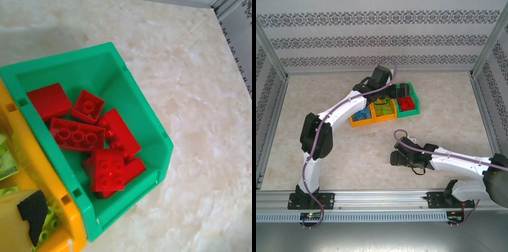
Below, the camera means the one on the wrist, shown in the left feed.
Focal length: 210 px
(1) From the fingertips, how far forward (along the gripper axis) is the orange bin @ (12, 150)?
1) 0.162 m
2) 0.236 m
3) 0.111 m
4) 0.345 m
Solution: 3) 0.111 m
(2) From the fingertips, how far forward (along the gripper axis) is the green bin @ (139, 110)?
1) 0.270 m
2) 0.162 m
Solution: 2) 0.162 m
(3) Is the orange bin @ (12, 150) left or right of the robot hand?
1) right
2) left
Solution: 2) left
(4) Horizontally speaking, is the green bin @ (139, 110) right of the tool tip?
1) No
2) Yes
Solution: 1) No
